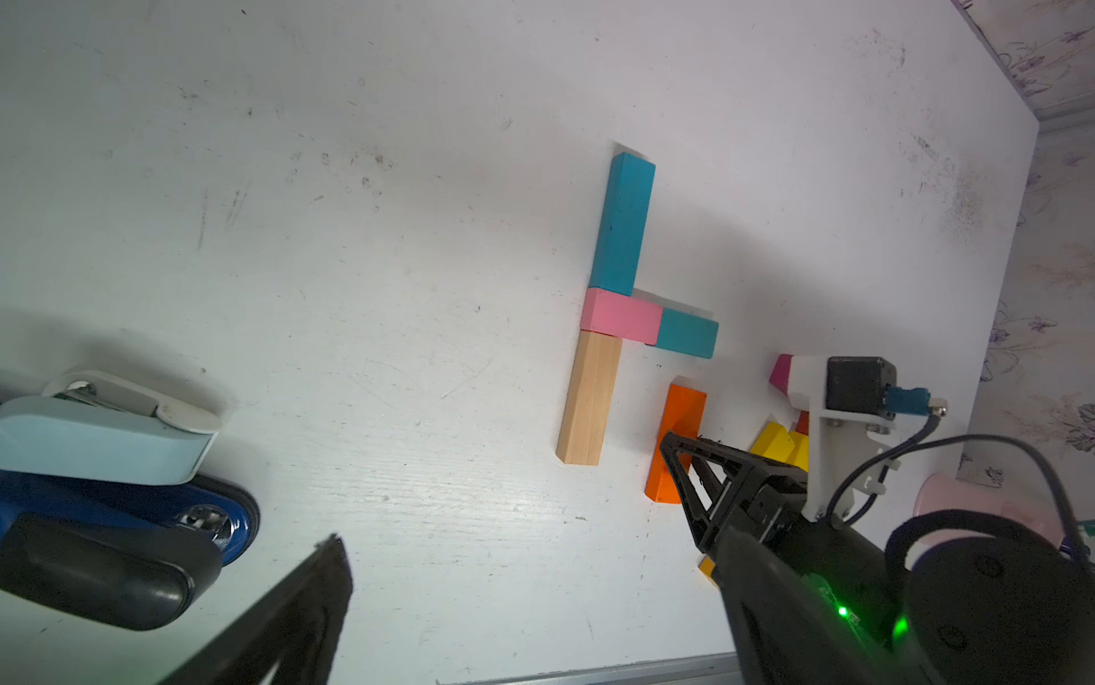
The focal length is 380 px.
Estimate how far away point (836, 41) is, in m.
0.361
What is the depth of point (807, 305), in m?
0.378
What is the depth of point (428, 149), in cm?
22.9
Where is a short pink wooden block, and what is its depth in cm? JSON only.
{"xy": [617, 315], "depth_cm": 27.5}
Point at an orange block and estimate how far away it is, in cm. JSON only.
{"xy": [682, 415], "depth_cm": 32.2}
